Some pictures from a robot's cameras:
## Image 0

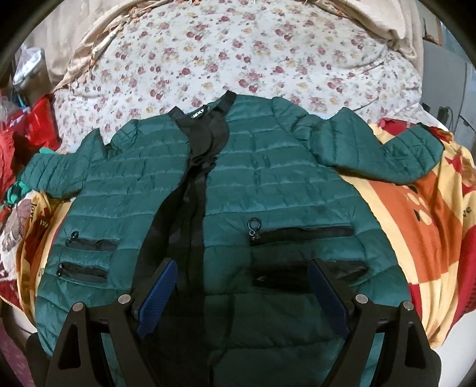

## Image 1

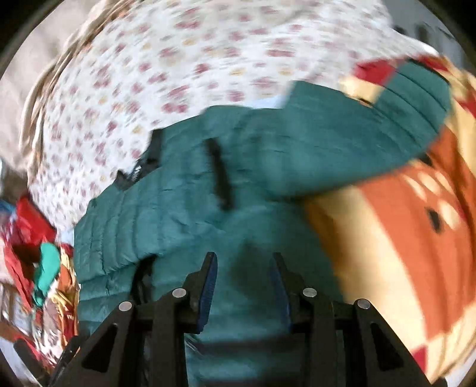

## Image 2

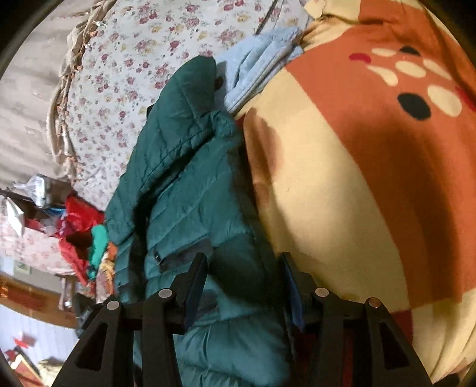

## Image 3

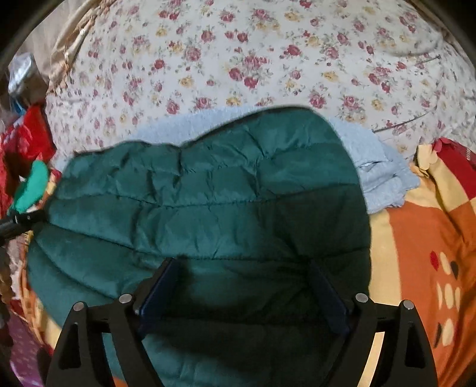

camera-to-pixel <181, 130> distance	0.272 m
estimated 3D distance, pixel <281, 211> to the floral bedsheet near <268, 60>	0.280 m
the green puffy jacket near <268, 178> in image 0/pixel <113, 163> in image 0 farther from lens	pixel <113, 163> in image 0
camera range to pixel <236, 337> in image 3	0.081 m
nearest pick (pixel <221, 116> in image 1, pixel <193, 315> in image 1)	pixel <193, 315> in image 1
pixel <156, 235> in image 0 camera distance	0.178 m
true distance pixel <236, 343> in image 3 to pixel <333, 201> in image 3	0.110 m
